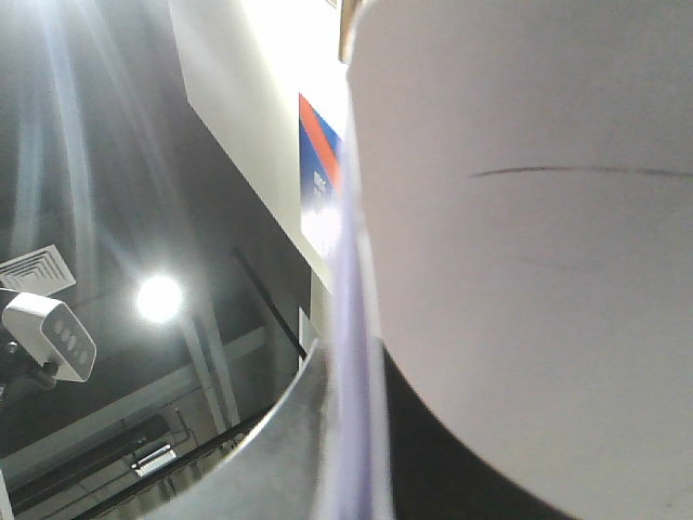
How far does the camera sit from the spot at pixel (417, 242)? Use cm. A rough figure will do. 18
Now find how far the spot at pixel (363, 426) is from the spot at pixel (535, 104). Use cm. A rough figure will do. 10
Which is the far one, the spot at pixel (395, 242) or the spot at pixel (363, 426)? spot at pixel (395, 242)
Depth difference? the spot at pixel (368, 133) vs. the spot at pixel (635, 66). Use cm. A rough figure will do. 3
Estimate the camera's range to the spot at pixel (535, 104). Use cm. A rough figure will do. 15
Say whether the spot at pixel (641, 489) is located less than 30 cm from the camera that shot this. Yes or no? yes
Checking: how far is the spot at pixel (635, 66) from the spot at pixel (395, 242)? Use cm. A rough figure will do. 9
